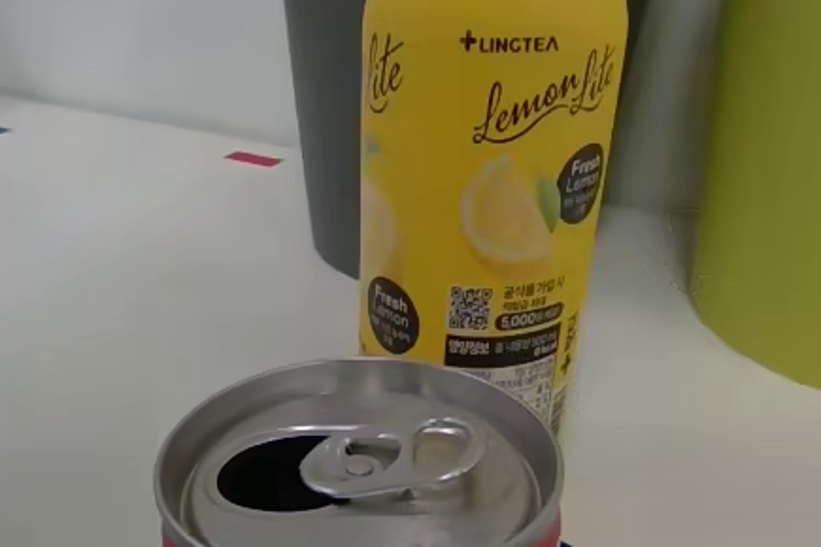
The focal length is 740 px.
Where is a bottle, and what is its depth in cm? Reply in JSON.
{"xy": [491, 61], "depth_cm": 15.2}
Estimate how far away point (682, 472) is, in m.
0.258
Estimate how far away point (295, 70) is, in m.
0.371
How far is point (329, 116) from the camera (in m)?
0.350
